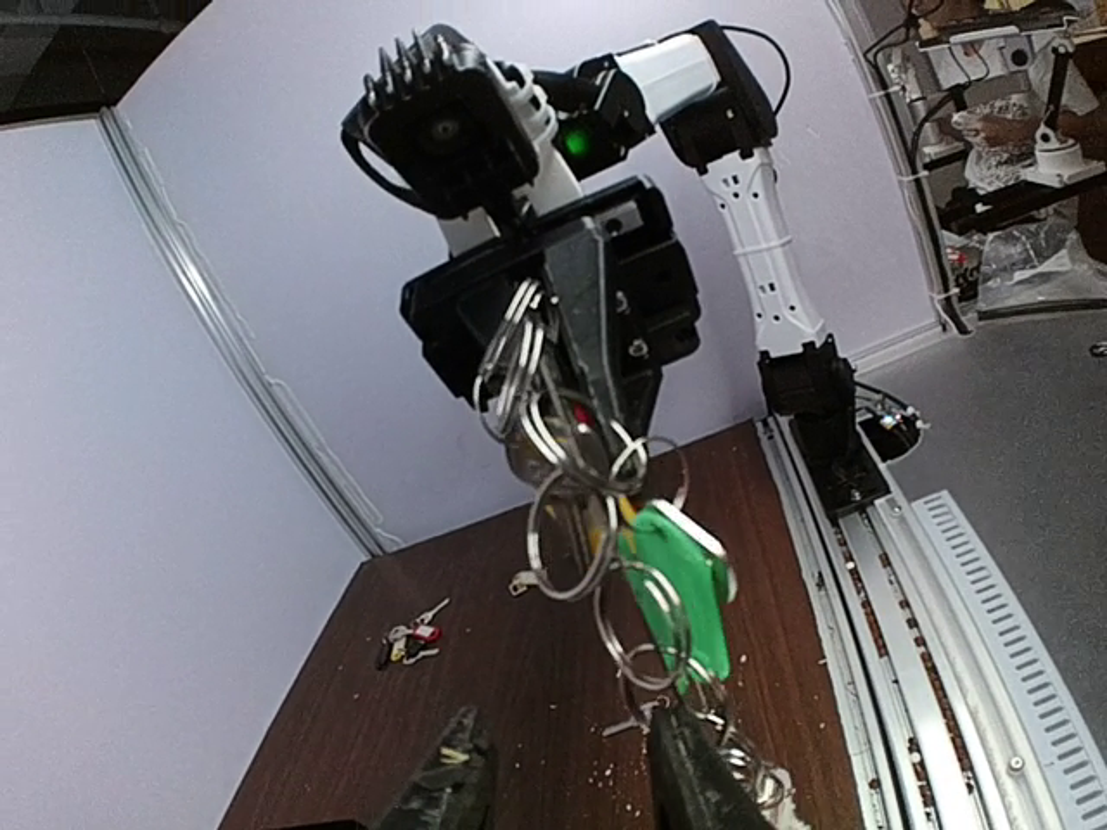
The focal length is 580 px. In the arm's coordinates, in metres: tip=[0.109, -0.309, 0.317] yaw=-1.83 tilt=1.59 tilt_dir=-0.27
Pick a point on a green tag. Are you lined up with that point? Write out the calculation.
Green tag: at (663, 540)
Where the gripper would land if it went straight down: below the picture
Error right in the picture ≈ 0.026 m
Error up in the picture ≈ 0.021 m
Picture right, in the arm's axes = (cos(yaw), sin(yaw)) = (cos(-1.83), sin(-1.83)) = (-0.256, -0.967)
Picture up, in the arm's axes = (-sin(yaw), cos(yaw)) = (0.967, -0.256)
Move = error right × picture right + error up × picture up = 0.026 × (-0.256, -0.967) + 0.021 × (0.967, -0.256) = (0.014, -0.031) m
Goal = tip + move = (0.109, -0.309) + (0.014, -0.031) = (0.123, -0.340) m
Length of the move = √(0.014² + (-0.031)²) = 0.034 m
Lined up (within 0.02 m)? 0.034 ≥ 0.02, so no
